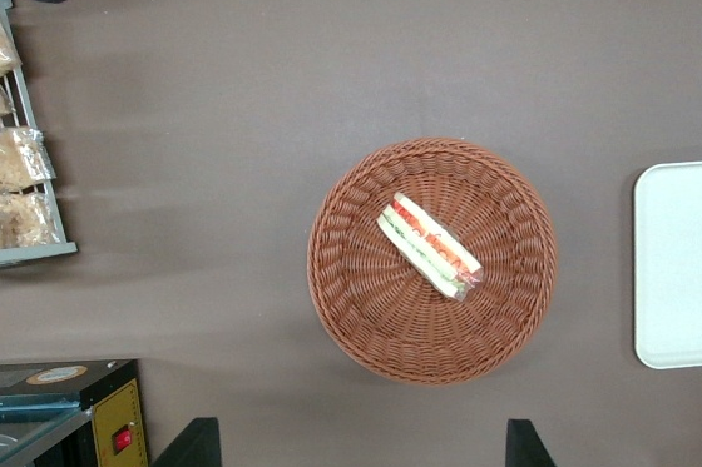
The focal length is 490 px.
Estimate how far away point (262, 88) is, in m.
0.593
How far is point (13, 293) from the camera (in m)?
0.627
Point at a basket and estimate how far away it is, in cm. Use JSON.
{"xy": [362, 327], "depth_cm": 61.3}
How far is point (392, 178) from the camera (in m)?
0.588
